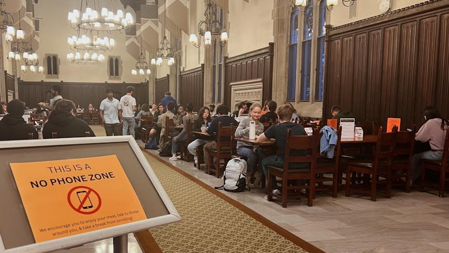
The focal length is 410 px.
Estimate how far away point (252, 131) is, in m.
5.551
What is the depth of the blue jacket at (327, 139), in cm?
504.7
